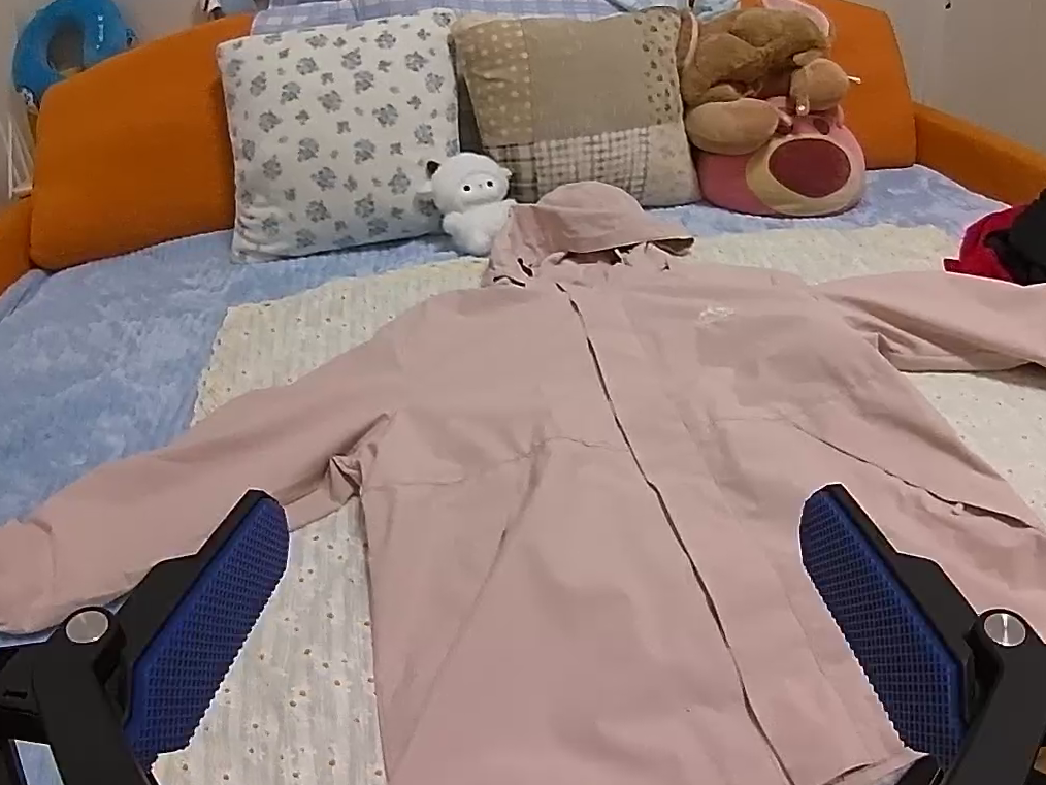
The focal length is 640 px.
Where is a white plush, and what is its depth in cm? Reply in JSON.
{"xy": [469, 185], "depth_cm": 96.8}
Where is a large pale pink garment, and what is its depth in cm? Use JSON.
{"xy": [584, 451], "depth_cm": 52.9}
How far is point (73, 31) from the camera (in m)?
1.083
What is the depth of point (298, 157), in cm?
92.4
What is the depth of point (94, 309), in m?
0.849
